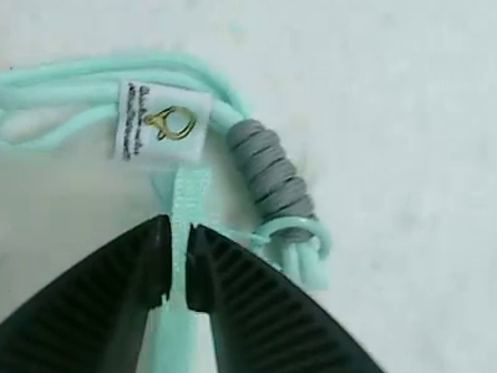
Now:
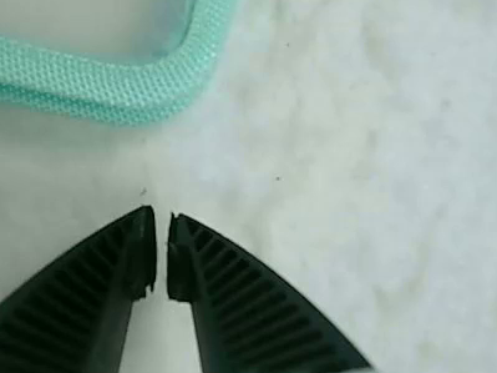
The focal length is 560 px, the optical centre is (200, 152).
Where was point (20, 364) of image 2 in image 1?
on the gripper
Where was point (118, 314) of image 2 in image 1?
on the gripper
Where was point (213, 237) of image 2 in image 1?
on the gripper
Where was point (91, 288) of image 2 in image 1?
on the gripper
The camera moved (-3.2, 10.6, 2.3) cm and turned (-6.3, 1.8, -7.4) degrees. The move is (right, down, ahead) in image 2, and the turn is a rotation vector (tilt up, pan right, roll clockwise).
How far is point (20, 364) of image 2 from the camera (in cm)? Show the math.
Same point in image 1: it moves with the camera, so can't triangulate
Estimated depth ≈ 8.9 cm
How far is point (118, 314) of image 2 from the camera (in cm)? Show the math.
Same point in image 1: it moves with the camera, so can't triangulate
Estimated depth ≈ 10.7 cm
